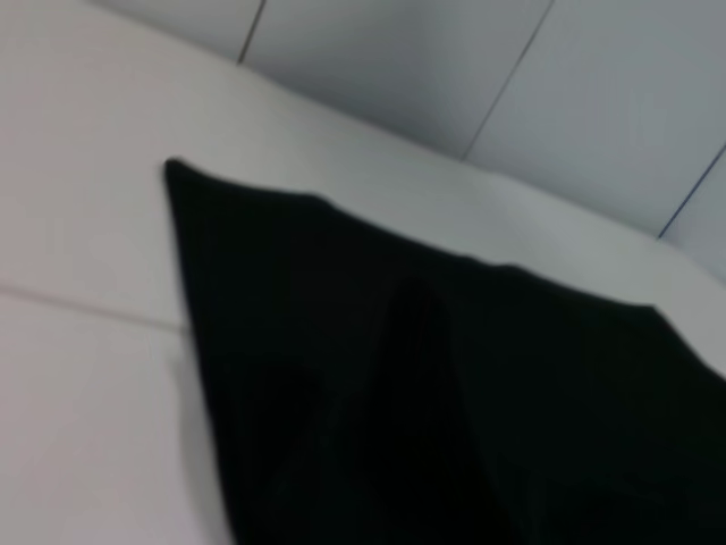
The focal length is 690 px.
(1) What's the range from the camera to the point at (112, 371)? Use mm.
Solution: 285 mm
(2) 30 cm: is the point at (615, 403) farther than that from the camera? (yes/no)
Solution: Yes
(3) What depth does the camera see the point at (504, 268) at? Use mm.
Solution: 639 mm
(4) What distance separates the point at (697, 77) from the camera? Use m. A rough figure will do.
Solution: 1.05 m
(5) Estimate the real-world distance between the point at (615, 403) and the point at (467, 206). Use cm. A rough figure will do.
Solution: 34 cm
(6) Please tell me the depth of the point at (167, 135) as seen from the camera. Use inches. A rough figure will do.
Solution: 21 in
